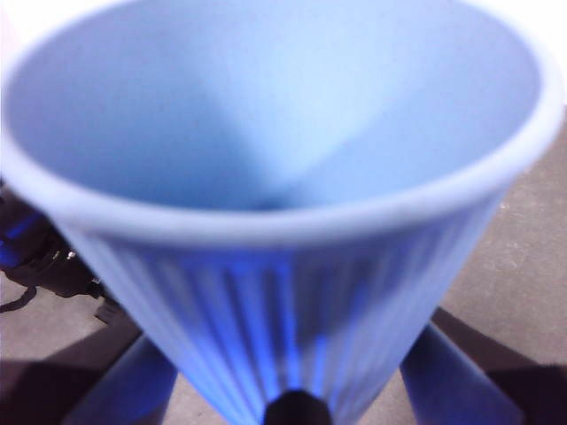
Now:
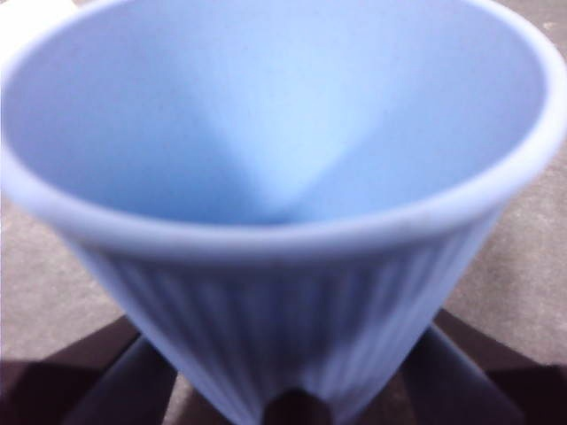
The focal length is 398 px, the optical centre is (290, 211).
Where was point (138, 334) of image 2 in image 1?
on the gripper
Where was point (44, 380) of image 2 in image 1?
on the gripper
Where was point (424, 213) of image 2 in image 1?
moved
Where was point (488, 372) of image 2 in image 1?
on the gripper
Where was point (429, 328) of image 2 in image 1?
on the gripper
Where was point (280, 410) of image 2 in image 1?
on the gripper
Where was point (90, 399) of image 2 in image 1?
on the gripper
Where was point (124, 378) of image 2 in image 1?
on the gripper
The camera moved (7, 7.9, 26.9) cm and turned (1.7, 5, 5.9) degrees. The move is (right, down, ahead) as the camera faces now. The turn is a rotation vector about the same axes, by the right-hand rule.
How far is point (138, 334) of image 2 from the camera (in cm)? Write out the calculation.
Same point in image 1: it moves with the camera, so can't triangulate
Depth by eye ≈ 9.1 cm
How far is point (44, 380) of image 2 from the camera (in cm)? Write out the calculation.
Same point in image 1: it moves with the camera, so can't triangulate
Depth by eye ≈ 6.0 cm
